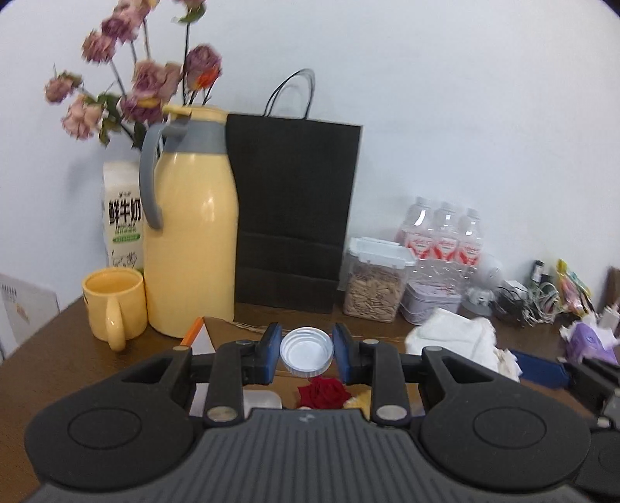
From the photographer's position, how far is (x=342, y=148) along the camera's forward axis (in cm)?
43.1

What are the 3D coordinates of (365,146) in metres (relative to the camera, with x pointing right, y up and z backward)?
(0.115, 0.223, -0.537)

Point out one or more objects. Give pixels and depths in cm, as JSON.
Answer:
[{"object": "white bottle cap", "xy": [307, 351], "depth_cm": 13.0}, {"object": "open cardboard box", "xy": [200, 333], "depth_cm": 29.0}, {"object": "milk carton", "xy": [122, 221], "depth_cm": 40.4}, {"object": "yellow mug", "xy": [114, 304], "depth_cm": 29.5}, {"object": "black paper bag", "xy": [295, 217], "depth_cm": 47.2}, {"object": "yellow thermos jug", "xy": [192, 224], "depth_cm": 33.2}]

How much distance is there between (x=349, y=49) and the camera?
0.470m

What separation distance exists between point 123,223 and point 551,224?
0.988m

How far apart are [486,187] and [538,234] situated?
0.755 ft

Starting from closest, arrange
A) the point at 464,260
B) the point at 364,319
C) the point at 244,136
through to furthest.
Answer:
the point at 244,136, the point at 364,319, the point at 464,260

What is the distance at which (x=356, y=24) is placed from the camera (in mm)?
449

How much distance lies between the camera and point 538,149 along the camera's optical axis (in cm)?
52.1

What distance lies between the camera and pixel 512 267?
61.6 cm

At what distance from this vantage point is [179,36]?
1.468 feet

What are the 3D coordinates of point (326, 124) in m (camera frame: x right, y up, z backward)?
(0.030, 0.214, -0.424)

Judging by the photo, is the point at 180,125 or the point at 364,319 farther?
the point at 364,319

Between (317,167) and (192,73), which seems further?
(317,167)

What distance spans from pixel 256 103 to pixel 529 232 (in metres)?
0.720

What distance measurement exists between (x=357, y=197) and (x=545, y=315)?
577 millimetres

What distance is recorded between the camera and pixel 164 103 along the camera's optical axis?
13.50 inches

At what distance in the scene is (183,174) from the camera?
0.317m
